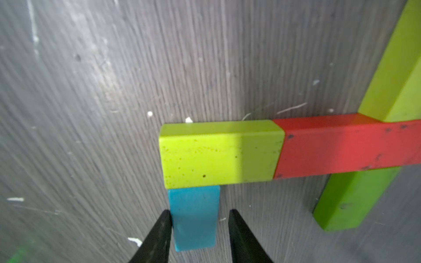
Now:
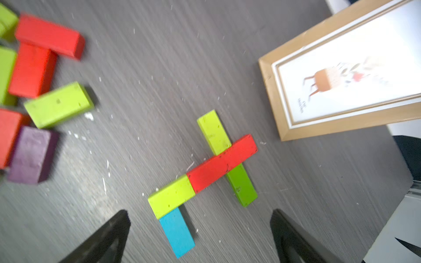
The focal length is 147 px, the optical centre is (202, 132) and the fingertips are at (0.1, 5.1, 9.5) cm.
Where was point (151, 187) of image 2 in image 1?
[177, 108]
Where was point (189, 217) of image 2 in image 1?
[223, 200]
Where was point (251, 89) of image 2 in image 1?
out of view
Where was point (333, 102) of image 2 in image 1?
out of view
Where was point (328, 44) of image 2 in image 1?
out of view
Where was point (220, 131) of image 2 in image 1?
out of view
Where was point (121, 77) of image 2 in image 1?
out of view
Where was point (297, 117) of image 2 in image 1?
out of view
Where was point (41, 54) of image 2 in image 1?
out of view
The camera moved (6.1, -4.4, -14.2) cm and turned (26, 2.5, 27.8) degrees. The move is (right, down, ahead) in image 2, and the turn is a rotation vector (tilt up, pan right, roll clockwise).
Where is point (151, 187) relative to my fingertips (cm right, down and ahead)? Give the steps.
Same point in image 1: (177, 108)
Lens distortion: small
Corrected for the turn = (177, 108) rotated by (-26, -2.5, -27.8) degrees = (177, 191)
Parallax in x = 177 - 151 = 26 px
Pixels from centre = 177 - 202 = -25 px
Depth = (focal length * move right - pixels from centre * move ahead) / parallax = (147 * 6.1 - (-25) * (-14.2)) / 26 = (896.7 - 355) / 26 = 541.7 / 26 = 20.8 cm
Right of the camera ≈ -7.2 cm
Down from the camera ≈ 7.2 cm
Offset = (right, down, depth) - fingertips = (-7.2, 7.2, 20.8) - (0.1, 5.1, 9.5) = (-7.3, 2.1, 11.3) cm
Is that point where the fingertips would close? no
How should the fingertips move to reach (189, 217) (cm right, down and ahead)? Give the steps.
Same point in image 1: (223, 200)
Lens distortion: small
Corrected for the turn = (223, 200) rotated by (-26, -2.5, -27.8) degrees = (283, 279)
Parallax in x = 283 - 189 = 94 px
Pixels from centre = 283 - 202 = 81 px
Depth = (focal length * move right - pixels from centre * move ahead) / parallax = (147 * 6.1 - 81 * (-14.2)) / 94 = (896.7 - (-1150.2)) / 94 = 2046.9 / 94 = 21.8 cm
Right of the camera ≈ -2.0 cm
Down from the camera ≈ 11.7 cm
Offset = (right, down, depth) - fingertips = (-2.0, 11.7, 21.8) - (0.1, 5.1, 9.5) = (-2.1, 6.6, 12.3) cm
Is that point where the fingertips would close? no
